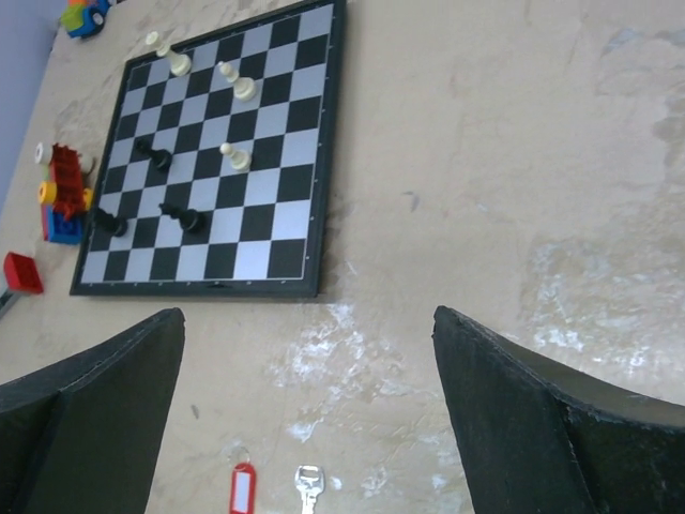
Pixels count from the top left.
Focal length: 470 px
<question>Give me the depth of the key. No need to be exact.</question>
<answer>356 millimeters</answer>
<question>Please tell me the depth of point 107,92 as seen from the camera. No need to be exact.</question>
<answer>627 millimeters</answer>
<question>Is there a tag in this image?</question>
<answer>yes</answer>
